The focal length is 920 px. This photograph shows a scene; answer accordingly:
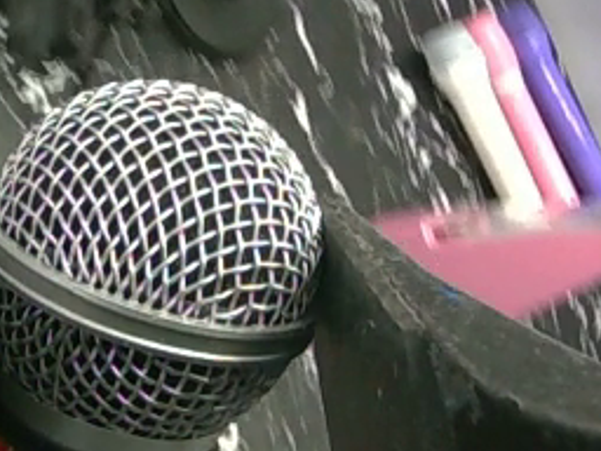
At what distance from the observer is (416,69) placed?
846 millimetres

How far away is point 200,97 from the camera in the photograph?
0.136 m

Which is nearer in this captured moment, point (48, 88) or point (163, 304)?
point (163, 304)

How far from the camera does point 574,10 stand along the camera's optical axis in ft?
3.331

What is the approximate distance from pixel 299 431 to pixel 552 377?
604 millimetres

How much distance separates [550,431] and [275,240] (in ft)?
0.221

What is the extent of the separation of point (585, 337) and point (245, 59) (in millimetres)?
428

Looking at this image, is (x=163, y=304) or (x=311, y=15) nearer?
(x=163, y=304)

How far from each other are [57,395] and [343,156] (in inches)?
25.37

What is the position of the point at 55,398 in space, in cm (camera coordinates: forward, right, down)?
(12.6, -3.4, 2.4)

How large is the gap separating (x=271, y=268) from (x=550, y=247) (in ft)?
1.787

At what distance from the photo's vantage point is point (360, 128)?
78.2 centimetres

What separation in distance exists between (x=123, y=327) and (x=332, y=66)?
679mm

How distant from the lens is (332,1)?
796 mm

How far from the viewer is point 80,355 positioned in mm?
120

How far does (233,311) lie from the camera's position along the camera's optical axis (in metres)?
0.122

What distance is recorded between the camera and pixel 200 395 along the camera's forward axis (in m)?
0.125

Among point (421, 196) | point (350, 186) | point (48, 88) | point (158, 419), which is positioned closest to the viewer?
point (158, 419)

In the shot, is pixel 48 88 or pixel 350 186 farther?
pixel 350 186

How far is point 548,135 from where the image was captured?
0.898 metres

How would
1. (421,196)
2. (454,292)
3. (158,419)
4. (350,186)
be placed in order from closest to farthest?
(454,292), (158,419), (350,186), (421,196)

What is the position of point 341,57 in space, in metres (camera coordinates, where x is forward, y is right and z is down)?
(0.786, 0.034, -0.143)

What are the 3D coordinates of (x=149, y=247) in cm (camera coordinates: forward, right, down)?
(11.9, -2.0, 0.3)
